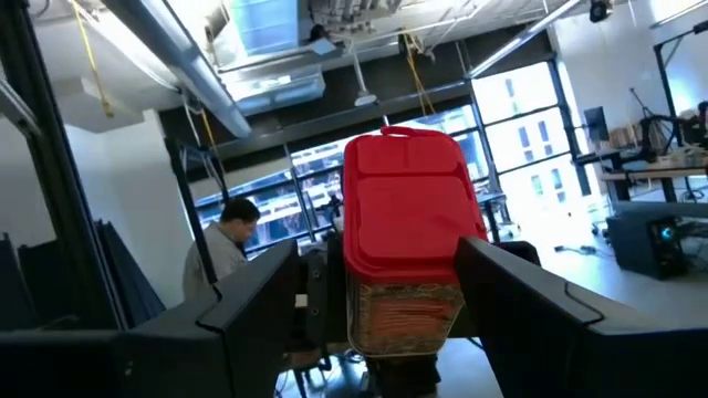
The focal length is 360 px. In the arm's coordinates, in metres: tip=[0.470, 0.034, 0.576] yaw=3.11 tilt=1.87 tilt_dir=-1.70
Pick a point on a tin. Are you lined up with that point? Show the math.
Tin: at (404, 237)
Going straight down, the gripper lands at: (386, 258)
Offset right in the image ≈ 0.006 m
Offset up in the image ≈ -0.011 m (measured parallel to the ground, though from here the point appears above the landing spot)
Image right, in the arm's axes = (cos(yaw), sin(yaw)) = (cos(3.11), sin(3.11)) = (-1.000, 0.032)
Image up, in the arm's axes = (-sin(yaw), cos(yaw)) = (-0.032, -1.000)
Move = offset right * image right + offset up * image up = 0.006 * (-1.000, 0.032) + (-0.011) * (-0.032, -1.000) = (-0.006, 0.011) m
Goal = tip + move = (0.470, 0.034) + (-0.006, 0.011) = (0.464, 0.045) m
Distance to move = sqrt((-0.006)^2 + 0.011^2) = 0.013 m
Lined up (within 0.02 m)? 0.013 < 0.02, so yes
